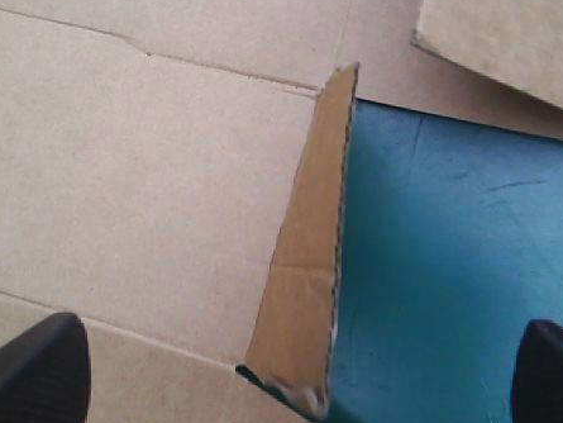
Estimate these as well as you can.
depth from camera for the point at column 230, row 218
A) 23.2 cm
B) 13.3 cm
A
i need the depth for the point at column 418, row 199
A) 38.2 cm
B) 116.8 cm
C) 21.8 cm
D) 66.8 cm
C
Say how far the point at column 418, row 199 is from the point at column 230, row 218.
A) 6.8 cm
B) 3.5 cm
A
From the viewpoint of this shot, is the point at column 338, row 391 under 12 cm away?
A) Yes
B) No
B
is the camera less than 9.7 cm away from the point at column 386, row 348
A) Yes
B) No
B
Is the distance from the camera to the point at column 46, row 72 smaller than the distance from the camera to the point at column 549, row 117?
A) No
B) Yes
A
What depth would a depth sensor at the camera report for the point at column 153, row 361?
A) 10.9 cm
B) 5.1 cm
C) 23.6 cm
C
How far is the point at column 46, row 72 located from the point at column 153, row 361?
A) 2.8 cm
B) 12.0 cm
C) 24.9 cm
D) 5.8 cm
B
